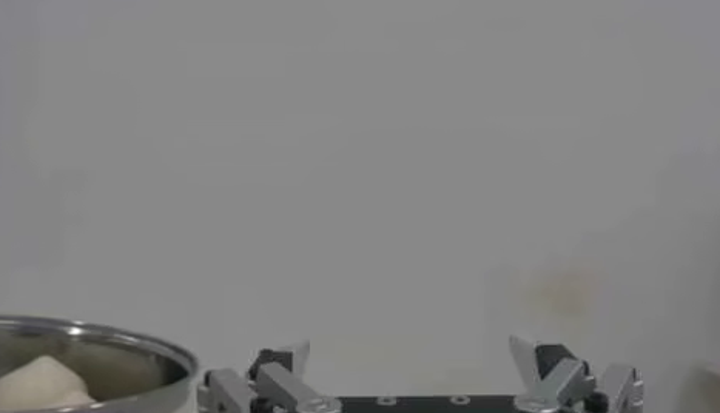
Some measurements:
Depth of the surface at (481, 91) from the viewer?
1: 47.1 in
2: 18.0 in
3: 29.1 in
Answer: 3
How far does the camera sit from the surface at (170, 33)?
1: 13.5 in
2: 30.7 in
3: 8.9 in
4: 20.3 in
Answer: 2
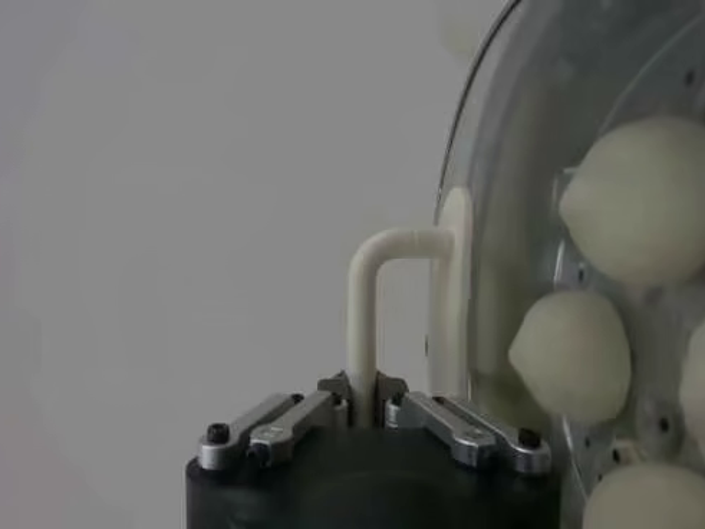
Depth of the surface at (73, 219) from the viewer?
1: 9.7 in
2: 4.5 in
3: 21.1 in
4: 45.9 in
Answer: 3
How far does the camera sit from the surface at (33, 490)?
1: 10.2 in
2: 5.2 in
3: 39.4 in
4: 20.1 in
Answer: 4
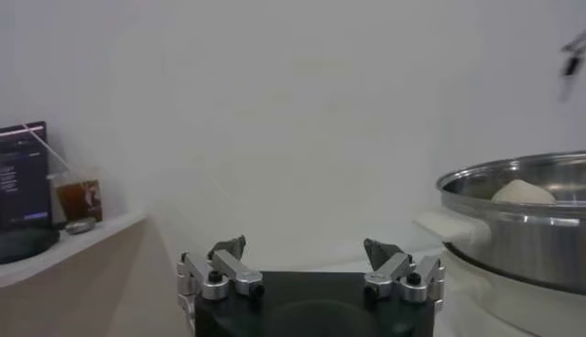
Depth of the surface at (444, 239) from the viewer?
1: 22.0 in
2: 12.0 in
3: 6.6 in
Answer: 2
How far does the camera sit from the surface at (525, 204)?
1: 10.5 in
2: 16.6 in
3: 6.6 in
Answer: 1
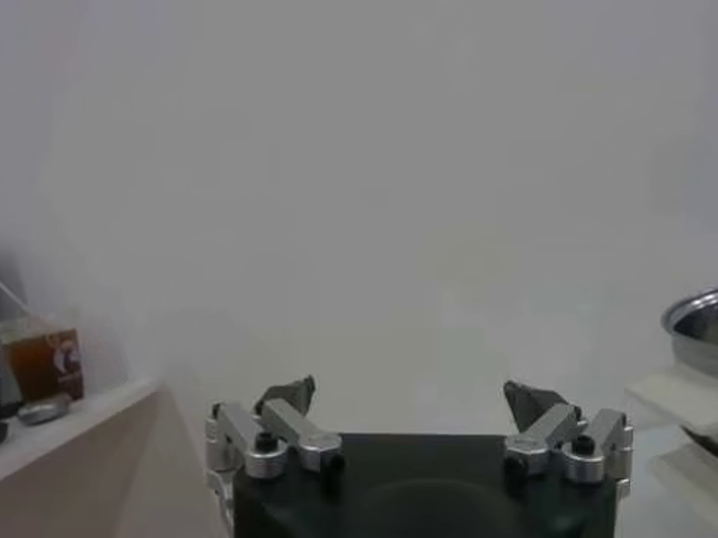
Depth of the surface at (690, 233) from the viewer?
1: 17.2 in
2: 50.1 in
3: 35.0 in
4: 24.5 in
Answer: 4
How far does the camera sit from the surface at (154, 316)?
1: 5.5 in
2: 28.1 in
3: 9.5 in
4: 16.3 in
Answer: 2
